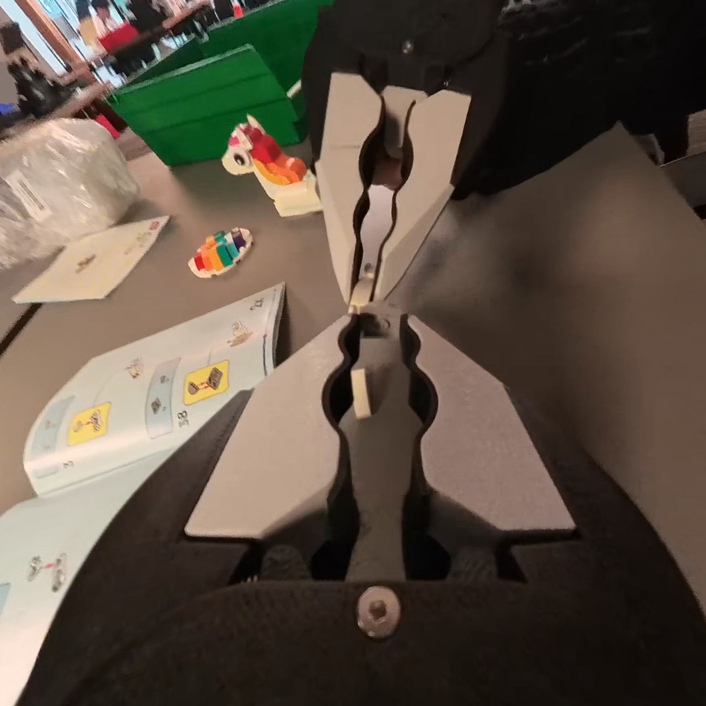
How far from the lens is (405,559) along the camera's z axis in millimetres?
148

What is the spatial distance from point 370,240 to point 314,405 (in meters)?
0.227

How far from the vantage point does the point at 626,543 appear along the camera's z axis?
2.29 inches

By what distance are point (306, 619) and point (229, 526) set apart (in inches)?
0.89

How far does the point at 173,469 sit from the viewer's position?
77 mm

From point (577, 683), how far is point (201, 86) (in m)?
0.568

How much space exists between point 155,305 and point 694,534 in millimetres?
388

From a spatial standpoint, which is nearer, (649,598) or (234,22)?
(649,598)

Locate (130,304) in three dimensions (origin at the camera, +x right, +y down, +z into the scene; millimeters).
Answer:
(-206, -45, 371)

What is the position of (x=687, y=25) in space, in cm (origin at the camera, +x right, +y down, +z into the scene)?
(22.5, -21.9, 23.4)

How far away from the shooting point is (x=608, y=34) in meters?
0.242

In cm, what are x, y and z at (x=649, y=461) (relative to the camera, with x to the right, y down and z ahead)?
(11.4, 4.2, 13.3)

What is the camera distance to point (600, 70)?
0.246m

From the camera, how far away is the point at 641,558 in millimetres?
56

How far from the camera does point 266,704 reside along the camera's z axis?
43mm

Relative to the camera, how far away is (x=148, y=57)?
153.74 inches

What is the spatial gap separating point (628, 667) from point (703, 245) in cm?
22.1

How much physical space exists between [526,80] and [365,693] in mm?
324

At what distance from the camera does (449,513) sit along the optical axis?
0.067 meters
